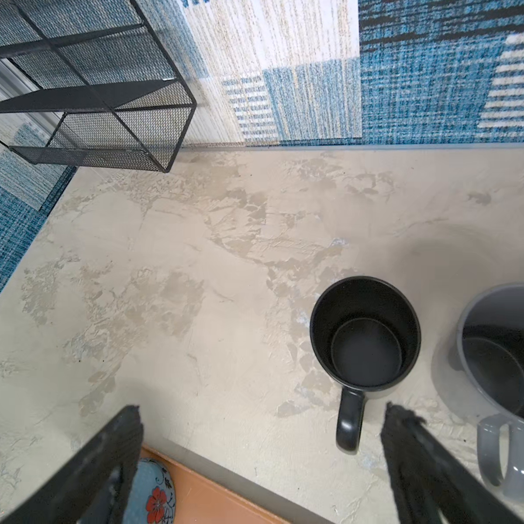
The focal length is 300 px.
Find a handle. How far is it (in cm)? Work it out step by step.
Location: (353, 399)
Edge pixels: (345, 451), (354, 390)
Size in the image = sqrt((354 - 345)^2 + (451 - 390)^2) = 62 px
Physical size ≈ 4.4 cm
Distance = focal length * physical size / size in the image = 300 * 4.4 / 62 = 21.3 cm
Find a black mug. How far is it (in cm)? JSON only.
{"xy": [364, 322], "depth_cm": 31.6}
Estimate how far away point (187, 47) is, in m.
0.409
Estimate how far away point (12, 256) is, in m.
0.614
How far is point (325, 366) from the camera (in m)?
0.222
